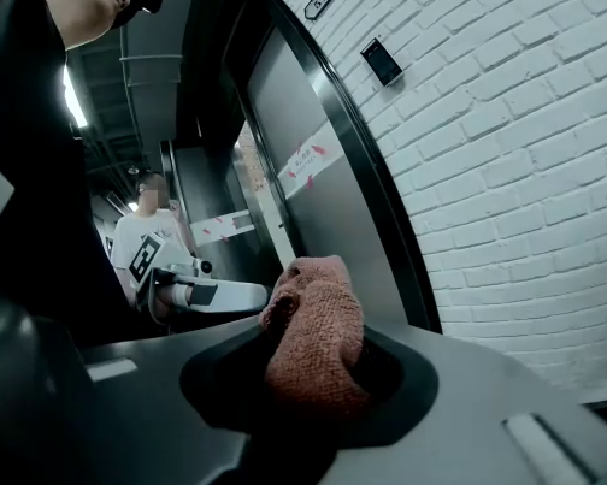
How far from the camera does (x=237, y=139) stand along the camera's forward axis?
212.1 centimetres

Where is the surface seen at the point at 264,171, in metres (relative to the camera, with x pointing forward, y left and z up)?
(1.351, 0.313, 0.553)

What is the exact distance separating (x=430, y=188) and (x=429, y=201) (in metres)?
0.037

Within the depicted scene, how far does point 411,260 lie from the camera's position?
0.493m

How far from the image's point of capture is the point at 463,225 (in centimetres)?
37.4

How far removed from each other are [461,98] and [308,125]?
807mm

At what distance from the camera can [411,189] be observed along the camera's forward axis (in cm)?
45.7

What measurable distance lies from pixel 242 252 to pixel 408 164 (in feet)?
6.400

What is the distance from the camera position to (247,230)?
2.131 m

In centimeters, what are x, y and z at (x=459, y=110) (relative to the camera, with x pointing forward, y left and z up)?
(27.7, -36.9, 30.9)

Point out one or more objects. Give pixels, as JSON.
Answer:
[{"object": "cloth", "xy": [318, 323]}]

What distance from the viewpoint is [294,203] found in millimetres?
1276

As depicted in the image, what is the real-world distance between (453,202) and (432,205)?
56mm

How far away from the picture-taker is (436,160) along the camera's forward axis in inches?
14.69

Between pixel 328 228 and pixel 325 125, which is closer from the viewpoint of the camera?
pixel 325 125

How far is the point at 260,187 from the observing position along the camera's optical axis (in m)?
2.279

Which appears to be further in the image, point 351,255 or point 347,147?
point 351,255

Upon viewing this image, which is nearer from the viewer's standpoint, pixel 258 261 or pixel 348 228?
pixel 348 228
